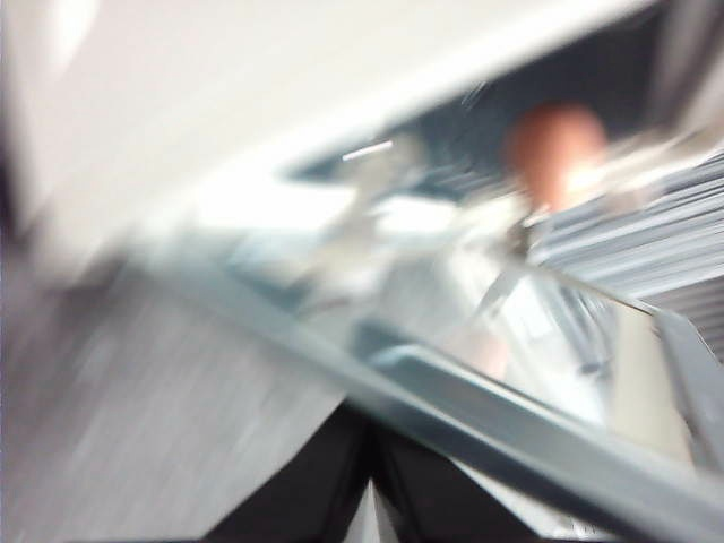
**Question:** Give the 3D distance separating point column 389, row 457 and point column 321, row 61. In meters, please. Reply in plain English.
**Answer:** The Euclidean distance from point column 389, row 457 to point column 321, row 61 measures 0.071 m.

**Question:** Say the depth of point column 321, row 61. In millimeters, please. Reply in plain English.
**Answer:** Point column 321, row 61 has a depth from the camera of 94 mm.

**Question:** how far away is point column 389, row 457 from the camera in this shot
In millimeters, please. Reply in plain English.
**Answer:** Point column 389, row 457 is at a depth of 86 mm.

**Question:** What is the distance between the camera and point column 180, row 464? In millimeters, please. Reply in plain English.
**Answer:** The distance between the lens and point column 180, row 464 is 179 mm.

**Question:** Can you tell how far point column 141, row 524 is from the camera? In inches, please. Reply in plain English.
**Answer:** Measured from the camera, point column 141, row 524 is 6.4 in away.

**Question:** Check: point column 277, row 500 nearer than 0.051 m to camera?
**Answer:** No

